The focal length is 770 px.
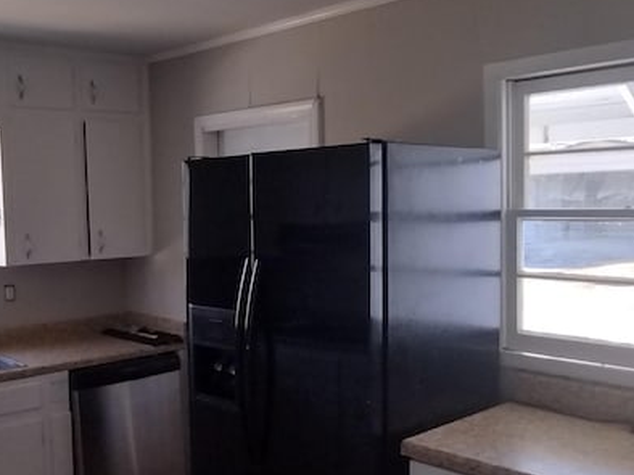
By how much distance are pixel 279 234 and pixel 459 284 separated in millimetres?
608

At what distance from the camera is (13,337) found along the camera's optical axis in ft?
13.2

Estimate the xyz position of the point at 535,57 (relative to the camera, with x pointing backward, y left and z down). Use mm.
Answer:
(-2631, -730, -602)

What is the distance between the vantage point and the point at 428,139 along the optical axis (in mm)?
2962

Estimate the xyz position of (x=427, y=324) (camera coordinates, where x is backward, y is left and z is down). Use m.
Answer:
(-2.38, -0.34, 0.27)

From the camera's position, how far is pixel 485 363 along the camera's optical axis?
8.70 feet

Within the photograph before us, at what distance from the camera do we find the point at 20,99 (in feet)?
12.6

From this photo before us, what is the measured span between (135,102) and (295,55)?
3.99 feet

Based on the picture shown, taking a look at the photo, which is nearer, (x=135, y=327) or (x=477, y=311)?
(x=477, y=311)

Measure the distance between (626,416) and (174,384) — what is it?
2.27 m

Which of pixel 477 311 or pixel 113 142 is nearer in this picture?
pixel 477 311

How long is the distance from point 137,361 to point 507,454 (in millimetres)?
2164

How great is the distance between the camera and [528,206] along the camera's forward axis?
9.04ft

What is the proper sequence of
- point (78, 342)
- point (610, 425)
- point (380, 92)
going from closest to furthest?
point (610, 425)
point (380, 92)
point (78, 342)

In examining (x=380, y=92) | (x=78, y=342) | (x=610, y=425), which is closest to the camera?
(x=610, y=425)

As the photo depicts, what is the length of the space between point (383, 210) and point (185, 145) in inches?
84.2

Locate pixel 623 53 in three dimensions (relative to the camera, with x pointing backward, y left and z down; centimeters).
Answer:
(-243, -94, -56)

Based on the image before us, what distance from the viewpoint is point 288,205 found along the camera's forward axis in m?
2.40

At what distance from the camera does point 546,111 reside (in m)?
2.71

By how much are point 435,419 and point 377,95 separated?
135 centimetres

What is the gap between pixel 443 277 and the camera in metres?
2.44

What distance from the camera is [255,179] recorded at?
251cm
